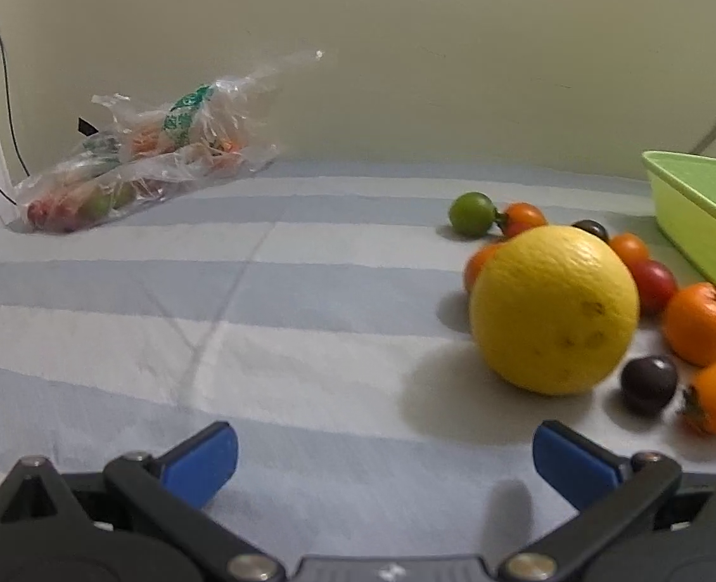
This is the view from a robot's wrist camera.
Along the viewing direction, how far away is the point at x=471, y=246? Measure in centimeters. roughly 29 cm
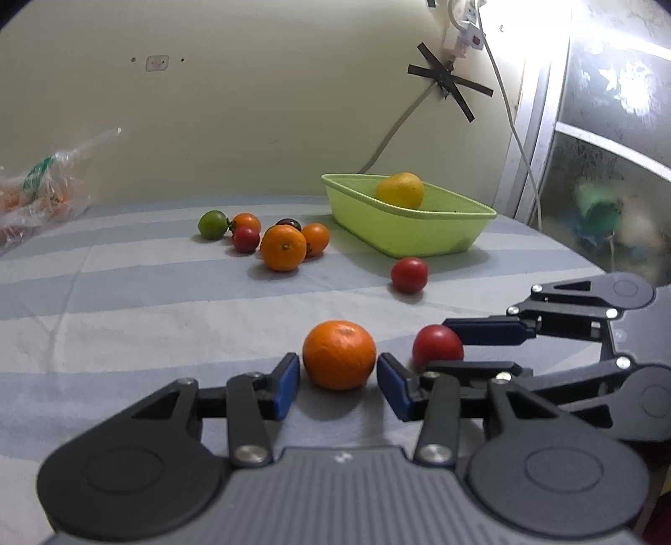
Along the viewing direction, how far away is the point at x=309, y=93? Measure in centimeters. roughly 42 cm
